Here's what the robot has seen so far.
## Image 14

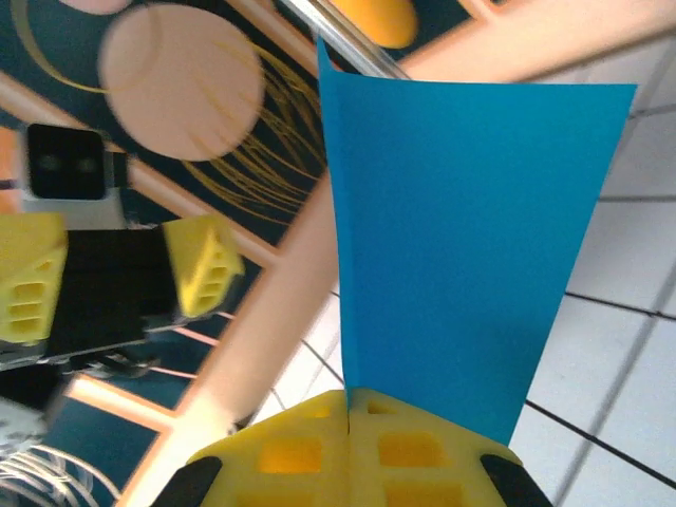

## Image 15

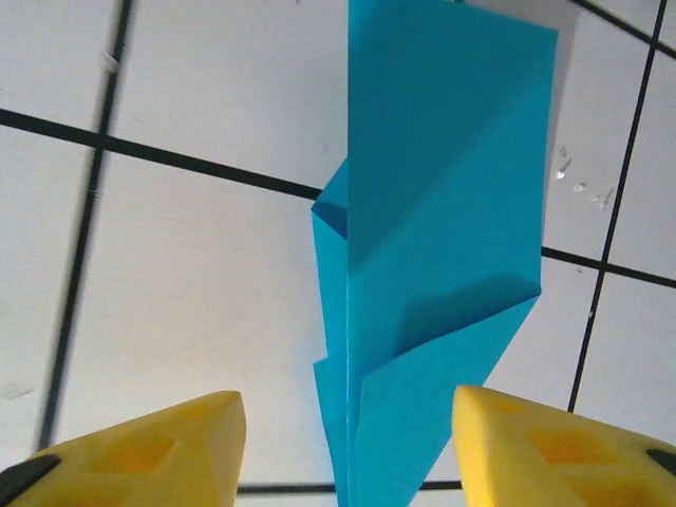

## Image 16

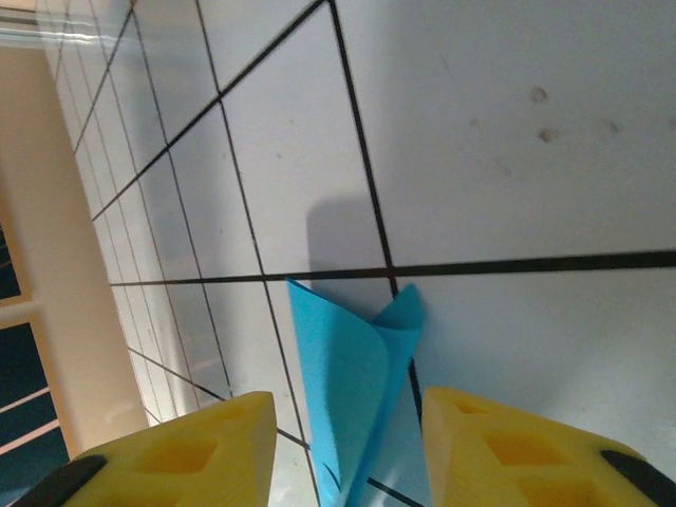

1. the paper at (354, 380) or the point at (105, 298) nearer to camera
The paper at (354, 380).
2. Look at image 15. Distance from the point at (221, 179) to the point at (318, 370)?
70 mm.
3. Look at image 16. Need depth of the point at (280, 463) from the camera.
277 mm.
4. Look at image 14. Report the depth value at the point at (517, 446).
327 mm.
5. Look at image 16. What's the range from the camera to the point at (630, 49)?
83 mm.
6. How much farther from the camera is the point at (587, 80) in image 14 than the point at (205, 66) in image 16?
270 mm.
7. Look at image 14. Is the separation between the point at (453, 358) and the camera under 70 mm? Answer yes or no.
No.
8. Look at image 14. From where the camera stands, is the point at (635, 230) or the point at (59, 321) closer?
The point at (59, 321).
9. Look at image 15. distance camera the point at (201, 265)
125 mm.
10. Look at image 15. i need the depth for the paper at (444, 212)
138 mm.
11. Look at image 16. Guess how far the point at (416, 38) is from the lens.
121 mm.
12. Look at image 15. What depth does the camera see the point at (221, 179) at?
125 mm.
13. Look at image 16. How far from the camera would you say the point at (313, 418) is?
209 mm.
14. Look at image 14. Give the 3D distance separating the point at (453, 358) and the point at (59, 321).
194 mm.
